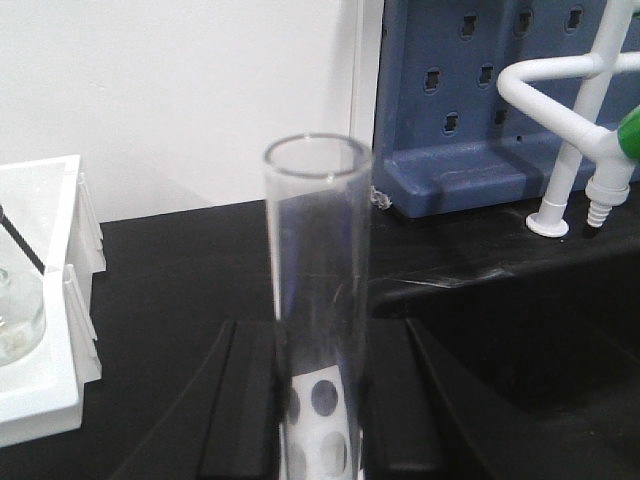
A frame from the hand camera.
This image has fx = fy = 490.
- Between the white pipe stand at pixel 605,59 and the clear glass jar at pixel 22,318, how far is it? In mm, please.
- 542 mm
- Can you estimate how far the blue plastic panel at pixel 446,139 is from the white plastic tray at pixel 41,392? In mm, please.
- 501 mm
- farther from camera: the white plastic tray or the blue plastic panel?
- The blue plastic panel
